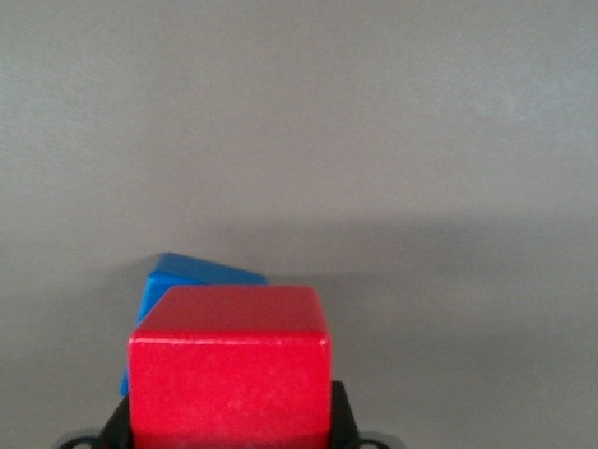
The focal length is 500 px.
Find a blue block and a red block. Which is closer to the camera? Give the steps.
Blue block: pixel (176, 271), depth ~ 19.8 cm
Red block: pixel (230, 361), depth ~ 12.5 cm
Depths: 12.5 < 19.8
Answer: red block
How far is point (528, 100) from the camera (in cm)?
23.2
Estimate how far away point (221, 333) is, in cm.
12.5
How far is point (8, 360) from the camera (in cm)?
22.0
